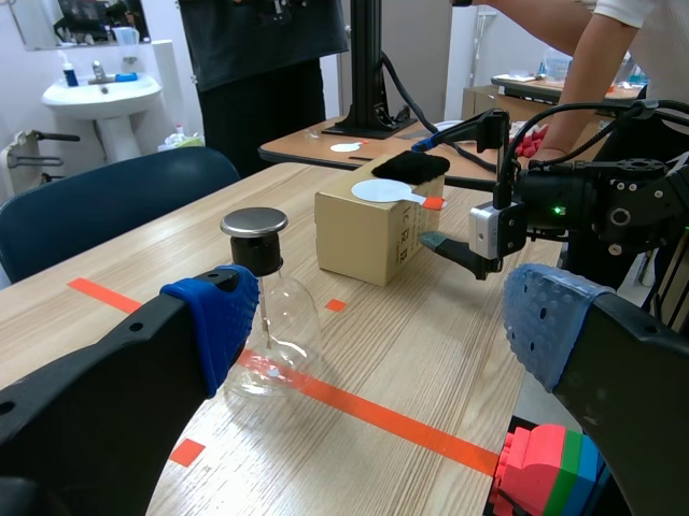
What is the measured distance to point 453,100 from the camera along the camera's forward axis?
11.408 feet

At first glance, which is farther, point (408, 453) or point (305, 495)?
point (408, 453)

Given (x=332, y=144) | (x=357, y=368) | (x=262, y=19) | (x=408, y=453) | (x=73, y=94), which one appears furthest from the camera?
(x=73, y=94)

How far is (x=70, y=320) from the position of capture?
1.528ft

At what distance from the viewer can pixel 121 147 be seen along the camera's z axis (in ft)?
7.92

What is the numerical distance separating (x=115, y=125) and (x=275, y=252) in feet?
8.22

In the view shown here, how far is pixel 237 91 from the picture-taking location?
4.252 feet

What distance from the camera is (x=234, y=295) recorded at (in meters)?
0.11

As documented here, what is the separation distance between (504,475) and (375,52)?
1.09 m

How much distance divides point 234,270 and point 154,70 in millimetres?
2880

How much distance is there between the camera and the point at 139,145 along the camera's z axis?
2.52 m

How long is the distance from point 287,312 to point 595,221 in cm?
27.0

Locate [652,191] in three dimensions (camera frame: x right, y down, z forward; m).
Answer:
(0.226, -0.056, 0.309)

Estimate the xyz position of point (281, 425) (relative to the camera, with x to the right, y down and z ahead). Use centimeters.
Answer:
(-5.4, 12.9, 34.3)

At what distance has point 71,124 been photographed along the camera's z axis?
2393 mm

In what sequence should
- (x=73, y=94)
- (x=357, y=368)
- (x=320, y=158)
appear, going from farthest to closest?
(x=73, y=94)
(x=320, y=158)
(x=357, y=368)

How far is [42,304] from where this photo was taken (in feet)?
1.62

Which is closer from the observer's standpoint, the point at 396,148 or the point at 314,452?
the point at 314,452

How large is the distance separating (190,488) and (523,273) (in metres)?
0.29

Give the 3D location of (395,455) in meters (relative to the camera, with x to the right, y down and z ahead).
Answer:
(0.036, 0.141, 0.316)

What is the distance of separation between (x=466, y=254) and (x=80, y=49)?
2.72m

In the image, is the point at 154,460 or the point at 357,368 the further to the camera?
the point at 357,368

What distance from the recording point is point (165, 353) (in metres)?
0.09
